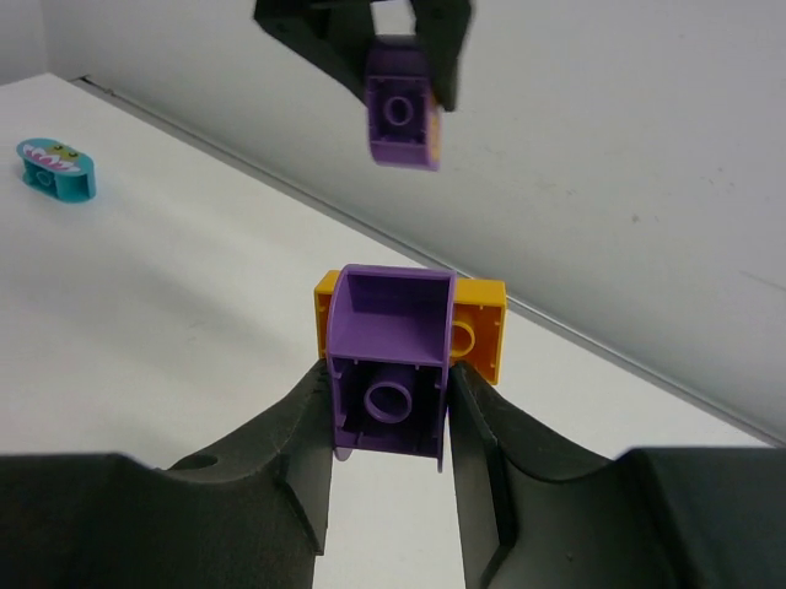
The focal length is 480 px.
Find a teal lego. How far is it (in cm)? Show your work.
Position in the image: (58, 171)
Edges: (44, 193), (68, 146)
Span in pixels = sqrt((68 - 44)**2 + (193 - 146)**2) = 53 px
True span ~ 4.9 cm
Depth = focal length * true span / span in pixels = 480 * 4.9 / 53 = 44.4 cm
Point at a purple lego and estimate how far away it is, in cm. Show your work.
Position in the image: (391, 313)
Edges: (380, 451), (394, 267)
Span in pixels = sqrt((394 - 380)**2 + (451 - 267)**2) = 185 px
True span ~ 5.2 cm
Depth = focal length * true span / span in pixels = 480 * 5.2 / 185 = 13.5 cm
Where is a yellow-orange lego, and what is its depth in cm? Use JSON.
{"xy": [479, 300], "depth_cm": 14.8}
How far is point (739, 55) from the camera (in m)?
0.424
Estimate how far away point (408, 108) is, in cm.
22.2
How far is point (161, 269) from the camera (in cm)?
42.7
